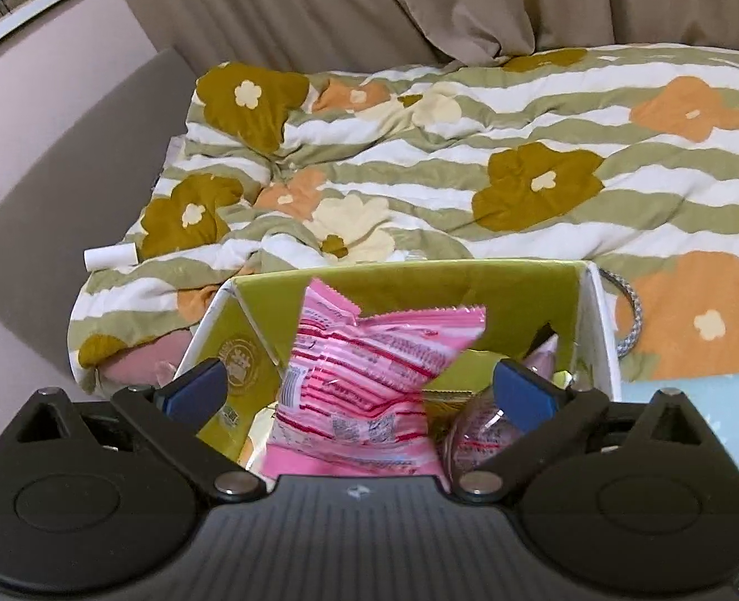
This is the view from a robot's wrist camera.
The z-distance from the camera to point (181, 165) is 1.022 m.
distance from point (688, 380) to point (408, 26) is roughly 1.186 m
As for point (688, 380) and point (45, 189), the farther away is point (45, 189).
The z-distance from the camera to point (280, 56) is 1.217 m.
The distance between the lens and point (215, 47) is 1.191 m.
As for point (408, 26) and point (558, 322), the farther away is point (408, 26).
